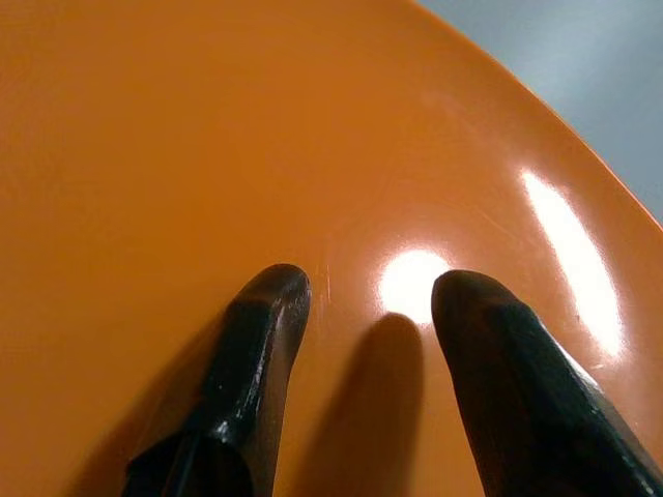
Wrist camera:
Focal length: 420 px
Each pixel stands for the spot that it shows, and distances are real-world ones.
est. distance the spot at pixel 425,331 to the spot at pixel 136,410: 7 centimetres
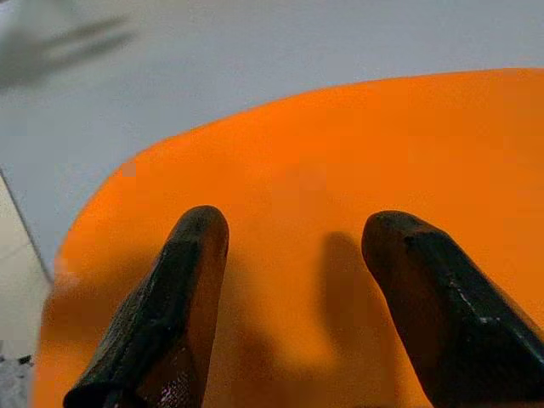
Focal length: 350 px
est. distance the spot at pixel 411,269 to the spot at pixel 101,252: 11 centimetres
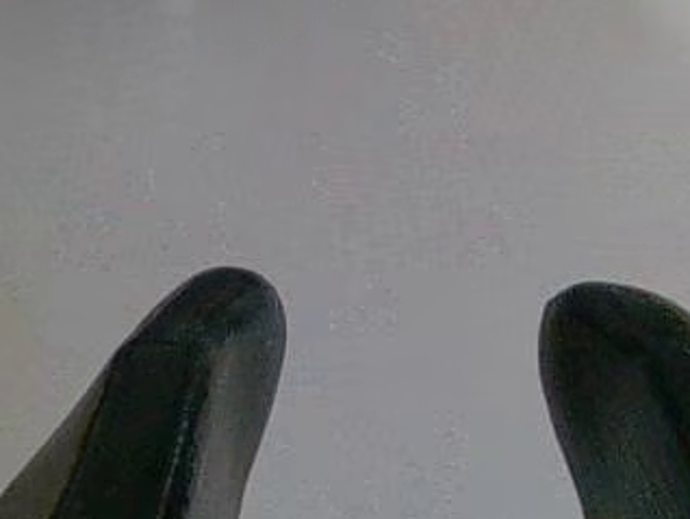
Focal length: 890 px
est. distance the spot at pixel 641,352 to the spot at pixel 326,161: 37 centimetres
